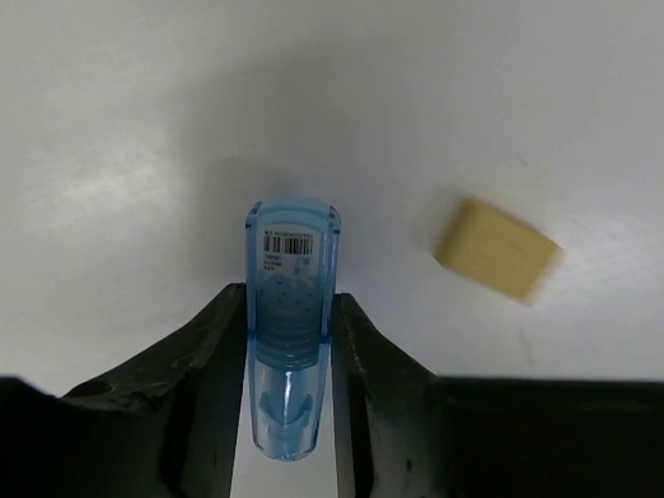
Measured from the camera, the surface at x=280, y=394 is 5.9 in away.
Measured from the camera, the surface at x=663, y=455 is 1.3 in away.
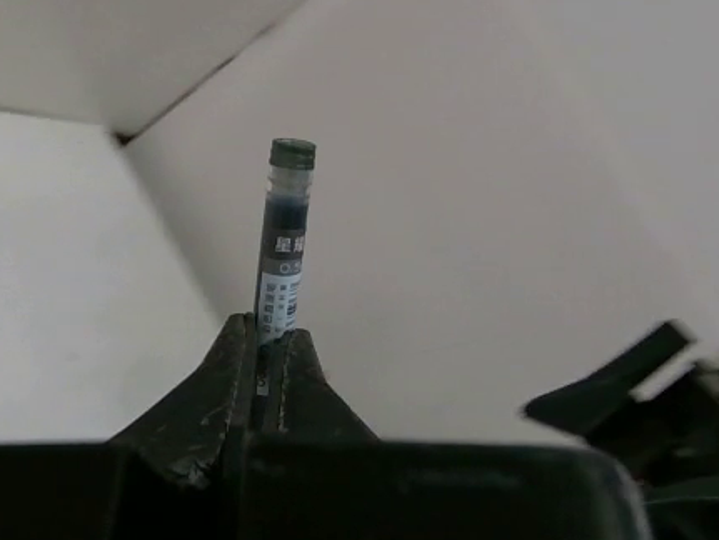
Measured from the camera, the surface at x=573, y=82 is 31.4 in away.
Measured from the camera, the surface at x=402, y=207 is 34.1 in away.
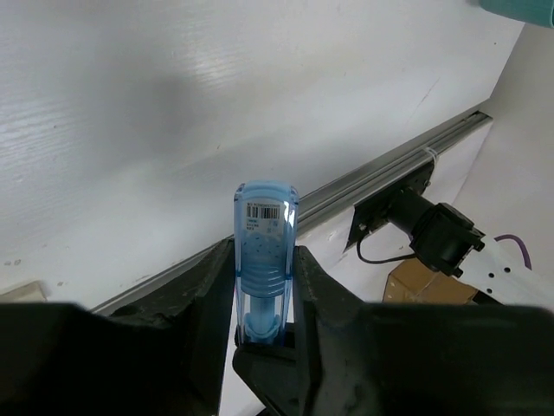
Measured from the camera, the surface at x=3, y=288 is 9.1 in away.
Measured from the camera, the surface at x=22, y=100 is 7.0 in away.
